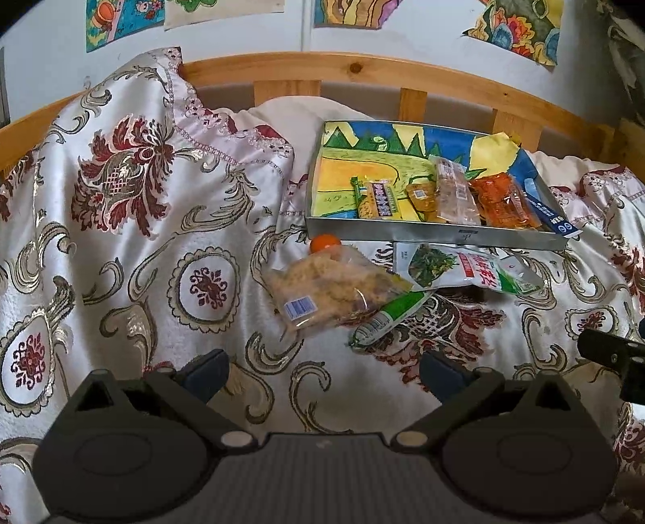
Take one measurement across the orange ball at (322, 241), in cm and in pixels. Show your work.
True size ≈ 2.9 cm
Endpoints: (309, 246), (336, 237)
Size in pixels = √((336 − 309)² + (246 − 237)²) = 28 px
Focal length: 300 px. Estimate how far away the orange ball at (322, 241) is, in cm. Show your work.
Depth = focal length × true size / size in pixels = 300 × 2.9 / 28 = 31.1 cm
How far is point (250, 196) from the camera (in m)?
0.300
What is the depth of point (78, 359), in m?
0.149
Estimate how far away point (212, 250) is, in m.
0.241
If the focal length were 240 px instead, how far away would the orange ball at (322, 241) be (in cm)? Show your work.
Depth = focal length × true size / size in pixels = 240 × 2.9 / 28 = 24.9 cm
